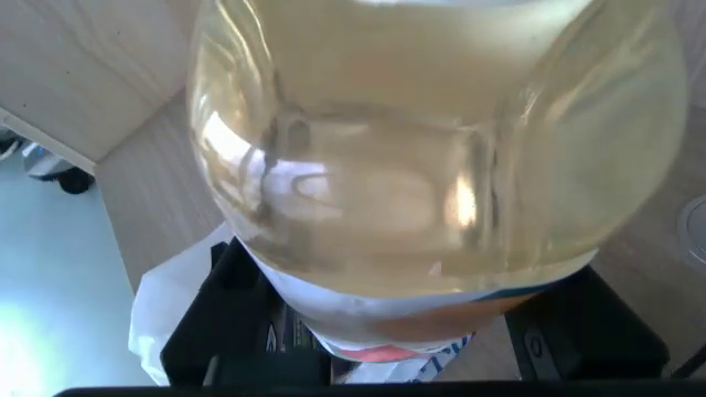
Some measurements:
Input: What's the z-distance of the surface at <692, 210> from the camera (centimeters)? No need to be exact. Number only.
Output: 22
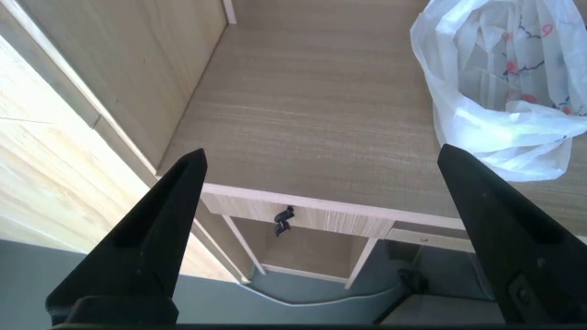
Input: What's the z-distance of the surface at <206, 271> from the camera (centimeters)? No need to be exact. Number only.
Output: 77
